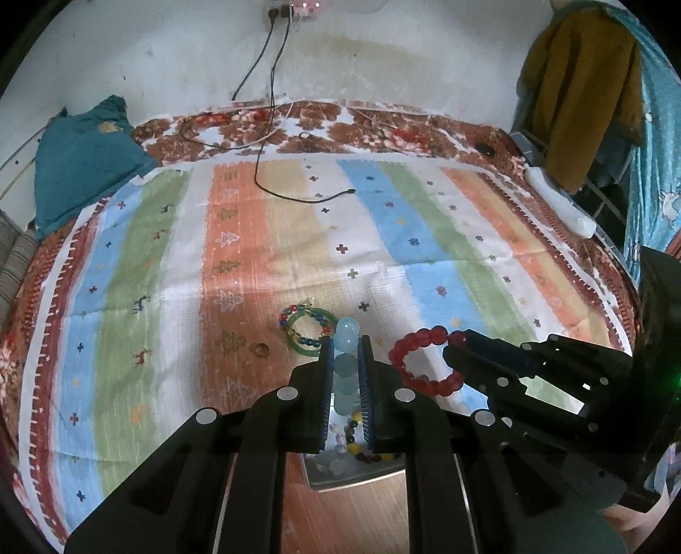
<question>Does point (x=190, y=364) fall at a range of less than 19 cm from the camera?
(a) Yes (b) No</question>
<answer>(b) No</answer>
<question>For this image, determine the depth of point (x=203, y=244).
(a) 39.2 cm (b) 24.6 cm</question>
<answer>(a) 39.2 cm</answer>
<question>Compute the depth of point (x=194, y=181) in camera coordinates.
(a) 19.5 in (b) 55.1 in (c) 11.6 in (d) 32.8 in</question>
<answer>(a) 19.5 in</answer>
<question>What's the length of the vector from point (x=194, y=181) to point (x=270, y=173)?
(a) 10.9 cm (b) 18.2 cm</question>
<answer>(b) 18.2 cm</answer>
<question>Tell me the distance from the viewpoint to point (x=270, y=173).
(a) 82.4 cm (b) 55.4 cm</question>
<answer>(b) 55.4 cm</answer>
